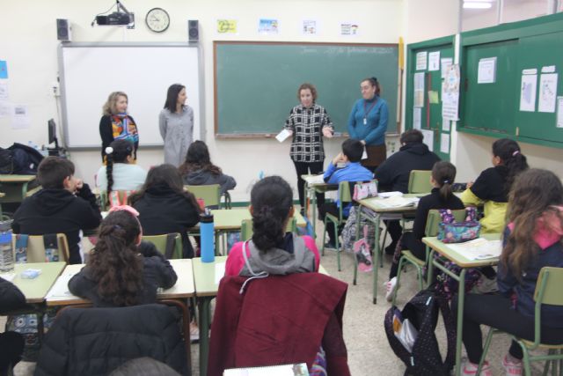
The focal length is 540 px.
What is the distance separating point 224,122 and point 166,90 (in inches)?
31.7

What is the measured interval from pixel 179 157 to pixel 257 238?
4.21 m

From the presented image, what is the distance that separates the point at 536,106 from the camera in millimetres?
4633

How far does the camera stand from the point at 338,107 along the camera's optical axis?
701 cm

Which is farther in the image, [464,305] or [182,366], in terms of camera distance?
[464,305]

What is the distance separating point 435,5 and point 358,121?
1.90m

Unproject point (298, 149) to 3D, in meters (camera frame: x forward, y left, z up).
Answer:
(6.22, -0.20, 0.44)

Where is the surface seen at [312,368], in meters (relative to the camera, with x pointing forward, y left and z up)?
(1.87, -0.11, -0.62)

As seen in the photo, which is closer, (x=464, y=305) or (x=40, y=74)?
(x=464, y=305)

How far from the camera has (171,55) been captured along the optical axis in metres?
6.52

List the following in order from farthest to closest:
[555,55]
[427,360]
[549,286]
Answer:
[555,55] > [427,360] > [549,286]

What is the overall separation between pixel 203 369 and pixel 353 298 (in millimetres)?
1621

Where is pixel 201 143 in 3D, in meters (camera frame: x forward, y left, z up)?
(4.48, 0.67, 0.37)

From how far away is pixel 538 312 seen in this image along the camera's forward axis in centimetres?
240

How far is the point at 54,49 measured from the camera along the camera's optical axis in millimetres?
6297

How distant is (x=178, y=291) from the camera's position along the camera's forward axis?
2.43 m

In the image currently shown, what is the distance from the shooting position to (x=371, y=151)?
20.5 ft

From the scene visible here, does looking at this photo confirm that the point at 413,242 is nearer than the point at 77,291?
No

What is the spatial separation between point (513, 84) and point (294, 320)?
403 cm

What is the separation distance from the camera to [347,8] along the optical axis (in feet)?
22.3

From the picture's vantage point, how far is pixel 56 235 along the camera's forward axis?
2.91 meters

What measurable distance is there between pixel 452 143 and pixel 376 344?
331 cm

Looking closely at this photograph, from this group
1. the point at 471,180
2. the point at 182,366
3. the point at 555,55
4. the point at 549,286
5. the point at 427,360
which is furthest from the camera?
the point at 471,180
